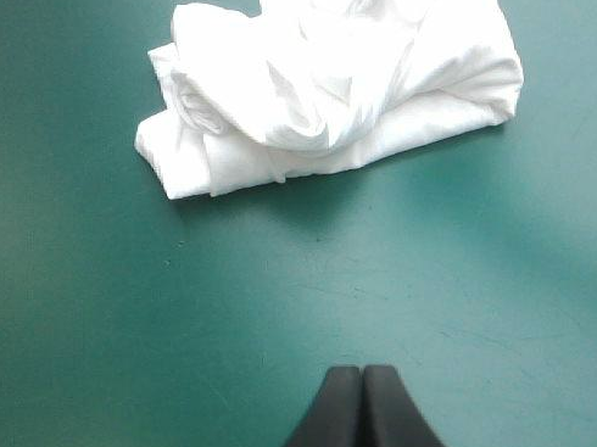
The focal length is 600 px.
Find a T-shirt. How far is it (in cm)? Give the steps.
Pixel: (328, 93)
Edge pixels: (166, 105), (512, 40)
Apparent size = sqrt((512 - 166)^2 + (105 - 40)^2) = 352 px
Real size: about 23.7 cm
Depth = focal length * real size / apparent size = 600 * 23.7 / 352 = 40.4 cm
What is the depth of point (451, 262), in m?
0.392
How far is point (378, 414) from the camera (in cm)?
9.5
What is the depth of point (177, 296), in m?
0.383
